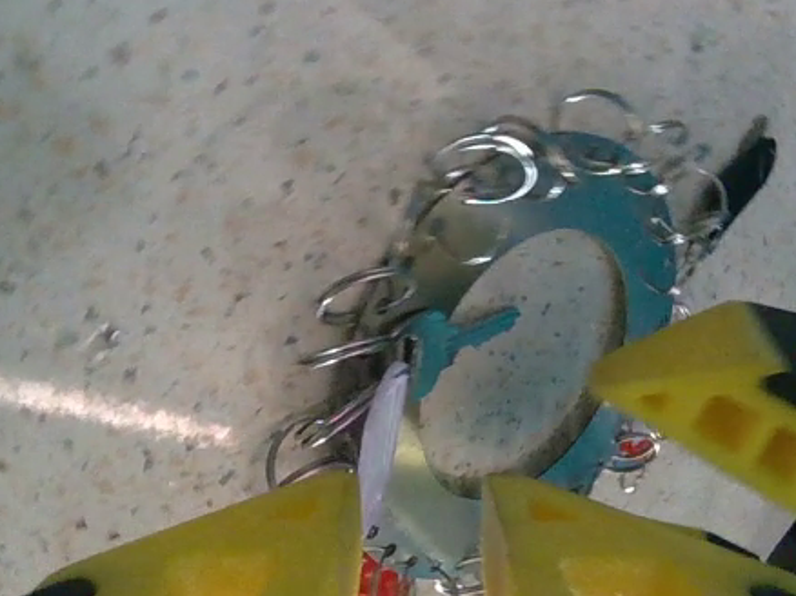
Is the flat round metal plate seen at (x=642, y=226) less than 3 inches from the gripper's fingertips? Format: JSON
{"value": false}
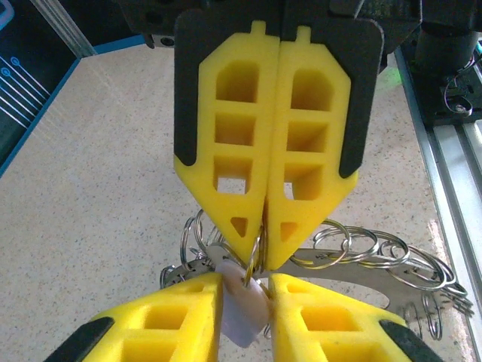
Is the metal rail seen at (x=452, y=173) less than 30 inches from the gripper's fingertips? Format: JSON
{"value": true}
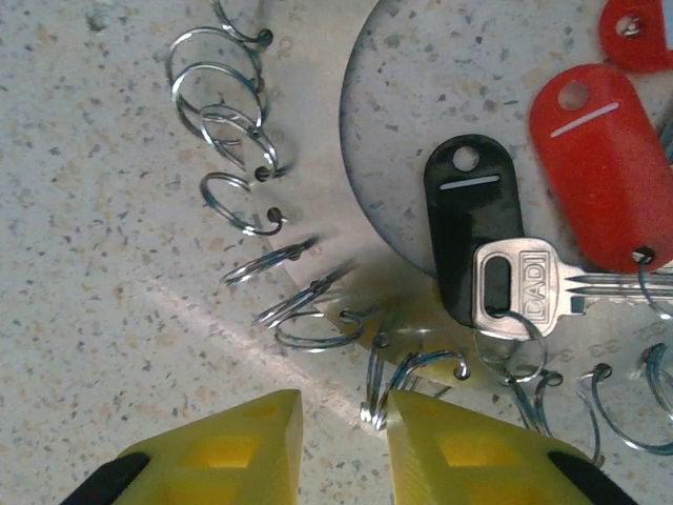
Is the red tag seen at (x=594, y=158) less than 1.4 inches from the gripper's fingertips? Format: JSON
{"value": false}
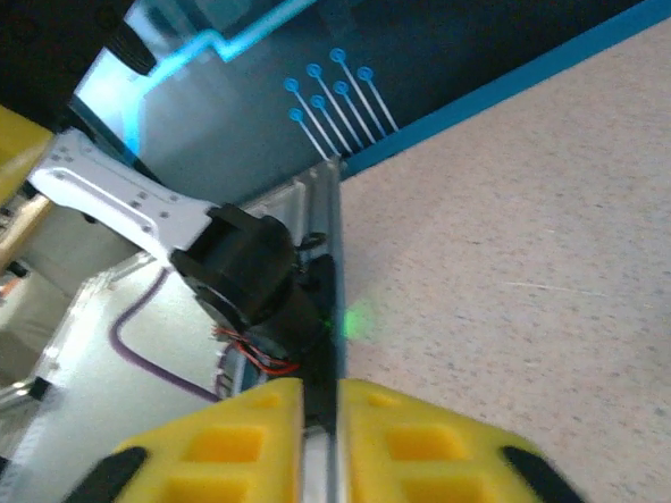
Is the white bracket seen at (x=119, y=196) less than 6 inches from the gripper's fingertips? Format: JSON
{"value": false}
